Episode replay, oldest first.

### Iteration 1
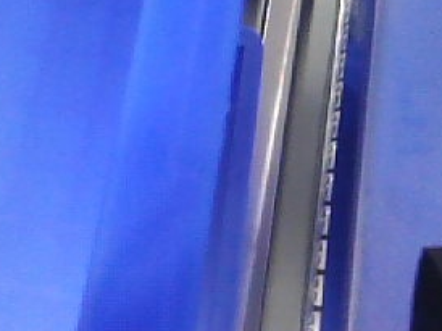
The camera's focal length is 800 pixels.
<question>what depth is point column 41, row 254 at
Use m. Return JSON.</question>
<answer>{"estimate_m": 0.267}</answer>
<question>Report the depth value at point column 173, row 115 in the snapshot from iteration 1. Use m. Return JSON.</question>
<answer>{"estimate_m": 0.163}</answer>

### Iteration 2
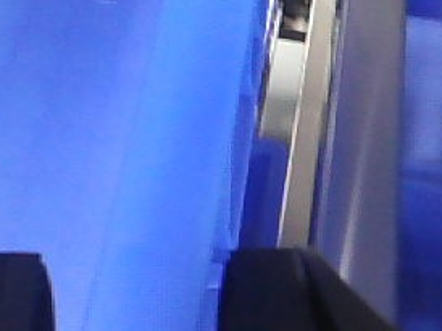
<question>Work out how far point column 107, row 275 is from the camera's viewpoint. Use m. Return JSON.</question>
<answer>{"estimate_m": 0.135}</answer>
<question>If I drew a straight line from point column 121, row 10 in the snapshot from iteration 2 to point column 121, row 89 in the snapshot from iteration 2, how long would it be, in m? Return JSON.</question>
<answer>{"estimate_m": 0.040}</answer>
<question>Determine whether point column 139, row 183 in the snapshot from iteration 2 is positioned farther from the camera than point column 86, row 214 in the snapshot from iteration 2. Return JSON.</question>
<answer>{"estimate": false}</answer>
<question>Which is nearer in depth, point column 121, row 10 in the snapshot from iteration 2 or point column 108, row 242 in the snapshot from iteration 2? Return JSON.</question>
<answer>{"estimate": "point column 108, row 242 in the snapshot from iteration 2"}</answer>
